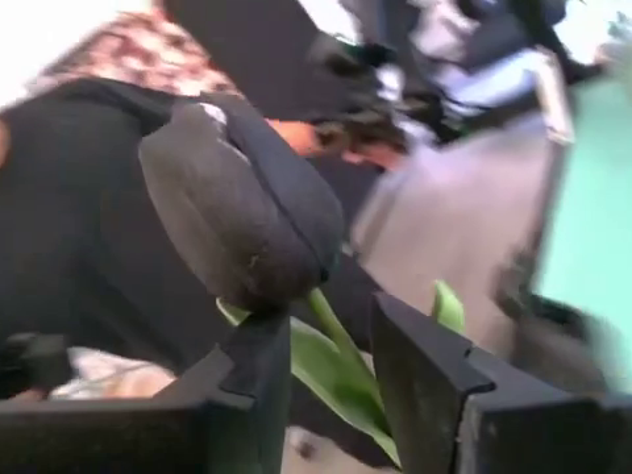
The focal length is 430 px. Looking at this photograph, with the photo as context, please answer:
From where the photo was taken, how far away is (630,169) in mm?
565

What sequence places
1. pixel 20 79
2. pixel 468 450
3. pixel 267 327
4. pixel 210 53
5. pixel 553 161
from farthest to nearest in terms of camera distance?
pixel 20 79
pixel 210 53
pixel 553 161
pixel 267 327
pixel 468 450

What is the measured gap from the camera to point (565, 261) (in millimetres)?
533

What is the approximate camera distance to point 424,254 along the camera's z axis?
2.26m

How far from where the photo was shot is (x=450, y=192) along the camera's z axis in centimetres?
249.6

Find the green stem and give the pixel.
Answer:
(341, 337)

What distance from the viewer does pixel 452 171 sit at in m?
2.63

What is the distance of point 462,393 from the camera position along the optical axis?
62 mm

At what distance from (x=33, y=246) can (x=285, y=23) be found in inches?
87.68

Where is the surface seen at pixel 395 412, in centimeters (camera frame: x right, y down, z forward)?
(1.6, 3.6, 8.7)

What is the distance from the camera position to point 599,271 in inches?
19.37

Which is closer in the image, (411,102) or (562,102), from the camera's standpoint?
(562,102)

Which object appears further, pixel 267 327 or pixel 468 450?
pixel 267 327

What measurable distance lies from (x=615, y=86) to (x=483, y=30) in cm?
171.5

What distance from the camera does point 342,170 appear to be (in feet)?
9.34

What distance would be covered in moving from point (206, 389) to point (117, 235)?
68.2 centimetres

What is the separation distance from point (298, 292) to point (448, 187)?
2.59m

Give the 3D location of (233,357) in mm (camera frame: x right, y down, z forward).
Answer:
(-14, 20, 70)
